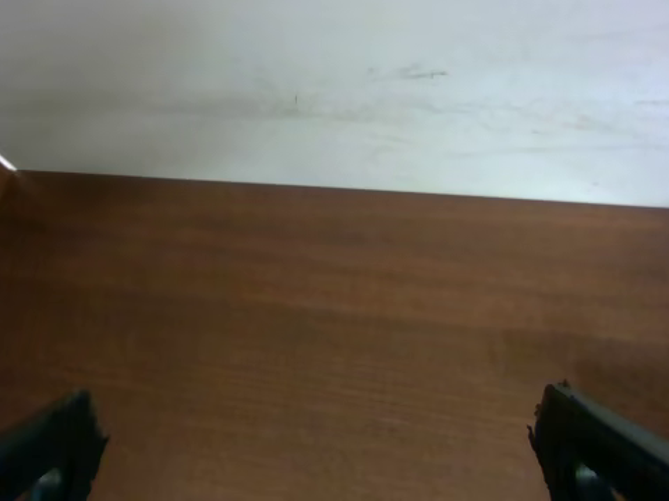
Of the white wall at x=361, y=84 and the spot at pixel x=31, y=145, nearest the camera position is the white wall at x=361, y=84.
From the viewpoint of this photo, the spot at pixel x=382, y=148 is 46.5 centimetres away.
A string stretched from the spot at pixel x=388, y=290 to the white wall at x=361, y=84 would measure 20.4 centimetres.
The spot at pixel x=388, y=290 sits 47.2 centimetres from the camera.
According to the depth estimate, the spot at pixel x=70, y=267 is 52.4 centimetres from the camera.
